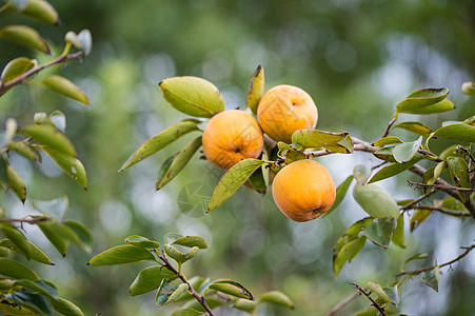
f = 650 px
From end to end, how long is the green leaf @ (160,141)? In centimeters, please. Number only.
9.5
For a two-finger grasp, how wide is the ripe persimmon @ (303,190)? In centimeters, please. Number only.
6.0
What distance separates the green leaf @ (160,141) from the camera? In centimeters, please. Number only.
69.9
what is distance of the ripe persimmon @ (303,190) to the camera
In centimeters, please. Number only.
61.7
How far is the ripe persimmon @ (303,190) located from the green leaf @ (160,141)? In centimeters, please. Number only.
17.3
